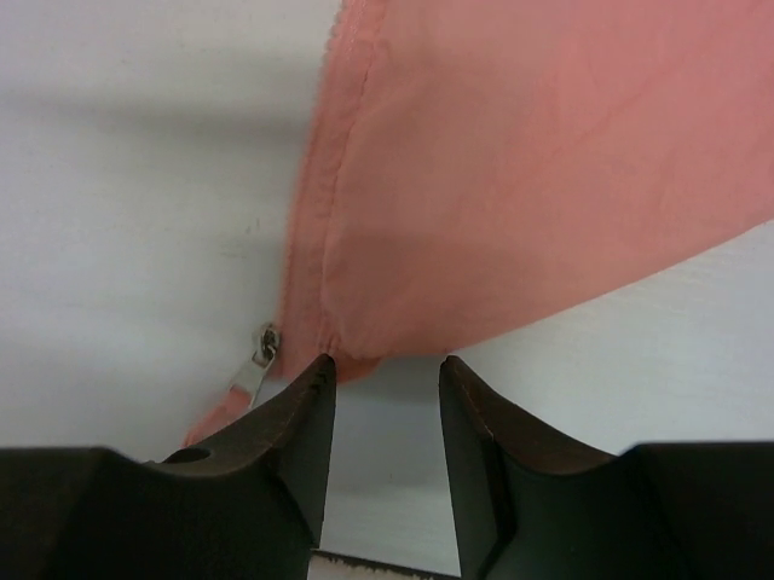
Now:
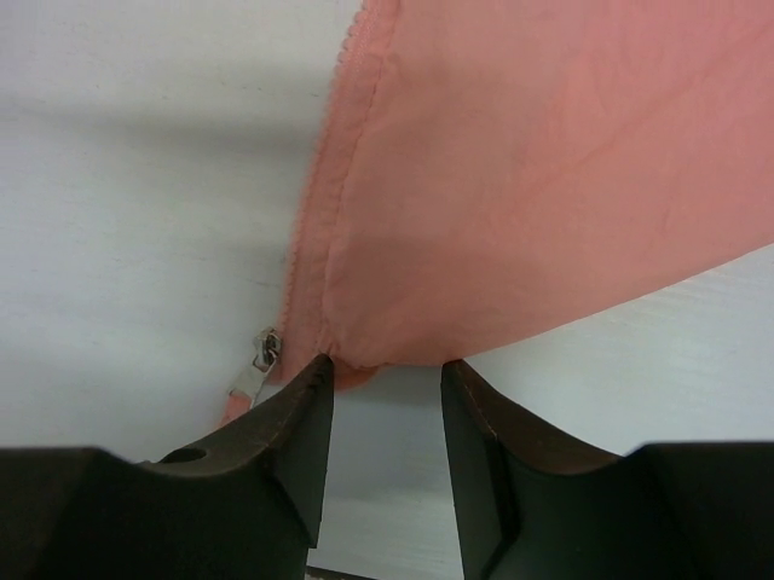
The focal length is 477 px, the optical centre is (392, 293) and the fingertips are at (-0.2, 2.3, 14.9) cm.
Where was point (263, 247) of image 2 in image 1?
[258, 239]
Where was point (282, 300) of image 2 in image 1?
[279, 294]
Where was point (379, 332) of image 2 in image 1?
[378, 324]
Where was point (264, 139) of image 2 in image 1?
[253, 127]
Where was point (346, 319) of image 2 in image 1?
[345, 311]
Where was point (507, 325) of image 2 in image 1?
[505, 313]
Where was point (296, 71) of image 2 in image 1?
[283, 57]
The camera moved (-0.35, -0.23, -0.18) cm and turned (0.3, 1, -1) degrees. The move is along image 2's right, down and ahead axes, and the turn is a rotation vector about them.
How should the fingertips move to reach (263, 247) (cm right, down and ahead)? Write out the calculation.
Match in image 1: (258, 239)
Lens distortion: small
With the camera's turn undone = (258, 239) rotated by (-0.3, -1, 1) degrees = (250, 239)
Disparity in x = 250 - 263 = -13 px
Pixels from centre = 250 - 392 = -142 px
Depth = (focal length · move right - pixels from centre · move ahead) / disparity = (477 · (-0.35) - (-142) · (-0.18)) / (-13) = (-166.95 - 25.56) / (-13) = -192.51 / (-13) = 14.8 cm
Right of the camera = (x - centre x) · depth / focal length = (263 - 392) · 14.8 / 477 = -4.0 cm
Down from the camera = (y - centre y) · depth / focal length = (247 - 293) · 14.8 / 477 = -1.4 cm
From the fingertips = (right, down, depth) - fingertips = (-4.0, -1.4, 14.8) - (-0.2, 2.3, 14.9) = (-3.8, -3.7, -0.1) cm
If I closed now, would that point be between the fingertips? no
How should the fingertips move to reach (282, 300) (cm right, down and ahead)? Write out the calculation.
Match in image 1: (279, 294)
Lens distortion: small
With the camera's turn undone = (279, 294) rotated by (-0.3, -1, 1) degrees = (270, 294)
Disparity in x = 270 - 282 = -12 px
Pixels from centre = 270 - 392 = -122 px
Depth = (focal length · move right - pixels from centre · move ahead) / disparity = (477 · (-0.35) - (-122) · (-0.18)) / (-12) = (-166.95 - 21.96) / (-12) = -188.91 / (-12) = 15.7 cm
Right of the camera = (x - centre x) · depth / focal length = (282 - 392) · 15.7 / 477 = -3.6 cm
Down from the camera = (y - centre y) · depth / focal length = (300 - 293) · 15.7 / 477 = 0.2 cm
From the fingertips = (right, down, depth) - fingertips = (-3.6, 0.2, 15.7) - (-0.2, 2.3, 14.9) = (-3.4, -2.1, 0.8) cm
If I closed now, would that point be between the fingertips? no
